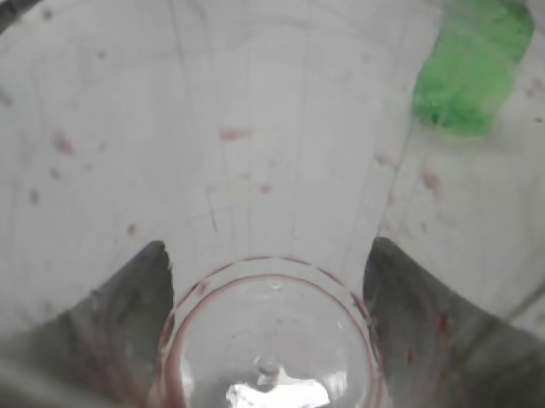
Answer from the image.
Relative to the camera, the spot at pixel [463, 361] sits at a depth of 7 centimetres.
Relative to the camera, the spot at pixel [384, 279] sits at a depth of 10 centimetres.
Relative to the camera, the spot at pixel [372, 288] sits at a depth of 12 centimetres.
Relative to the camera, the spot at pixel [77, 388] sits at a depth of 6 centimetres.
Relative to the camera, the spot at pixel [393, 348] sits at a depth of 10 centimetres.
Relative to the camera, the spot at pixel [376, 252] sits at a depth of 11 centimetres.
